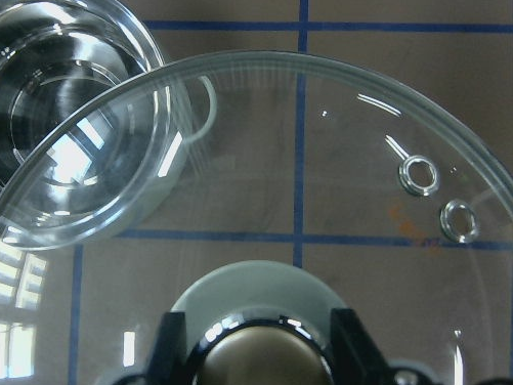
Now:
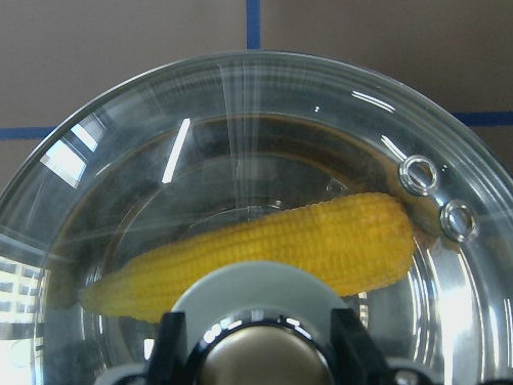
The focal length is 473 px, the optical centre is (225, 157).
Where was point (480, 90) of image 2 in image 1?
[231, 7]
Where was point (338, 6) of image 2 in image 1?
out of view
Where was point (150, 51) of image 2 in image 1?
out of view
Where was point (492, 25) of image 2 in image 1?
out of view
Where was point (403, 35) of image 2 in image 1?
out of view
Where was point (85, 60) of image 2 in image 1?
out of view
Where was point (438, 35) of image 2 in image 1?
out of view
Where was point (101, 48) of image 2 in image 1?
out of view
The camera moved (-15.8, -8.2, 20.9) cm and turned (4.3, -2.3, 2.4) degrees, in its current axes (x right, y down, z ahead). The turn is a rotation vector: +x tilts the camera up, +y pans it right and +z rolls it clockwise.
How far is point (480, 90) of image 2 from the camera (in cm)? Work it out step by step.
Match in image 1: (231, 7)
Lens distortion: small
Corrected for the turn = (231, 7) rotated by (-4.3, 2.3, -2.4) degrees = (244, 45)
Shift in x = 244 - 480 = -236 px
Pixels from centre = 244 - 225 = 19 px
Depth = (focal length · move right - pixels from centre · move ahead) / shift = (473 · (-15.8) - 19 · 20.9) / (-236) = (-7473.4 - 397.1) / (-236) = -7870.5 / (-236) = 33.3 cm
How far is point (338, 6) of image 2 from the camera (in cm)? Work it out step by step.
Match in image 1: out of view, so can't triangulate
Depth by eye ≈ 34.8 cm
